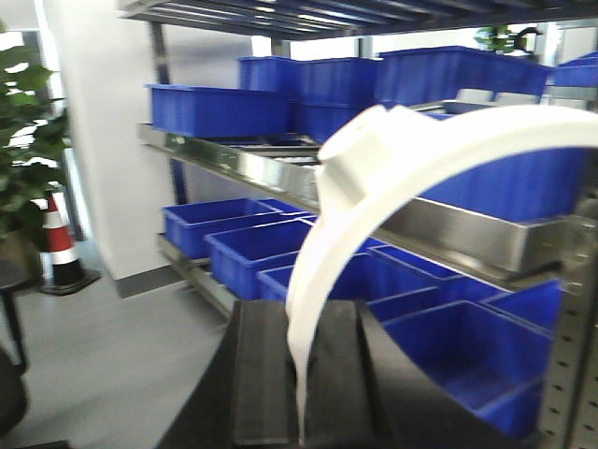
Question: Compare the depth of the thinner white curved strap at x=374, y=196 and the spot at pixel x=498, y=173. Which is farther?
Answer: The spot at pixel x=498, y=173.

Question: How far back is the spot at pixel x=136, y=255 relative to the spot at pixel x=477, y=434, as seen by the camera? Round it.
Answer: 2.5 m.

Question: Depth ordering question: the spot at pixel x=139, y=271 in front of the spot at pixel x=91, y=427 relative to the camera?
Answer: No.

